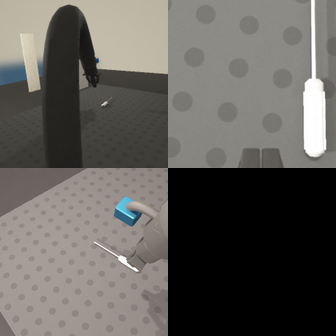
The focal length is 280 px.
Based on this photo, what's the distance between the point at x=185, y=156 and the screwdriver at x=314, y=101?
around 10.7cm
Based on this photo, what's the distance between the point at x=228, y=35 and the point at x=265, y=146?
around 9.3cm
Based on this photo, what's the distance between the point at x=309, y=159 and the point at x=171, y=159?
around 10.7cm
